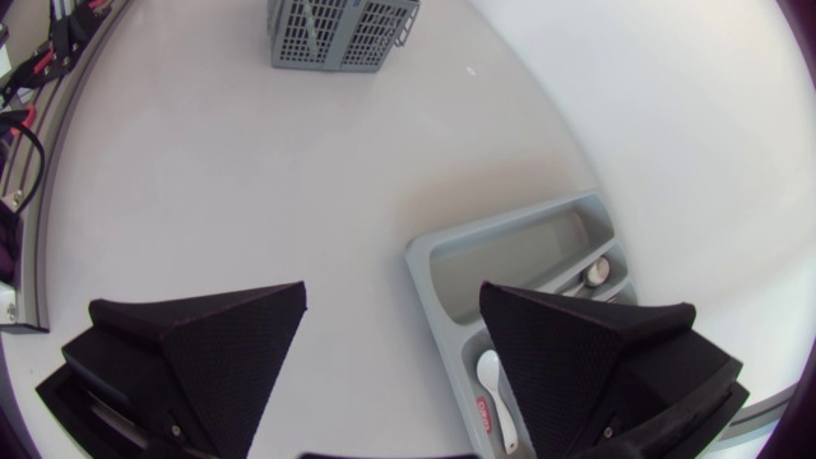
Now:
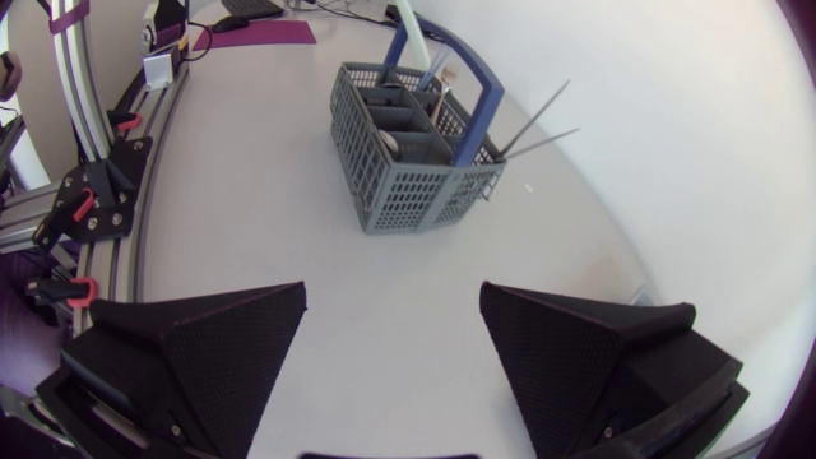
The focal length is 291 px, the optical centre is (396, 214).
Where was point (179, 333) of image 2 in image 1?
on the gripper
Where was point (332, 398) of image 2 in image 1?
[191, 203]
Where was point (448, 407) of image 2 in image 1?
[317, 239]
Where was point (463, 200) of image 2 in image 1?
[375, 41]
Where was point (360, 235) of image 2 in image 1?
[266, 67]
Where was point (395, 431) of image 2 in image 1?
[247, 253]
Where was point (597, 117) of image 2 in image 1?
[562, 33]
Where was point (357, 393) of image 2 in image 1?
[217, 201]
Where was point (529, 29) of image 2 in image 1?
out of view
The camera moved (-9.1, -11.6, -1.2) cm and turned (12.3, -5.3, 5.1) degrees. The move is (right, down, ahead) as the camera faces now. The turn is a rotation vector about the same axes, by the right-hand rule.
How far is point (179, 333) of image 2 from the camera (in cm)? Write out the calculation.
Same point in image 1: it moves with the camera, so can't triangulate
Depth ≈ 3.9 cm
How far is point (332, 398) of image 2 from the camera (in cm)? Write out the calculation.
Same point in image 1: (191, 203)
Lens distortion: too large to triangulate
Depth ≈ 21.8 cm
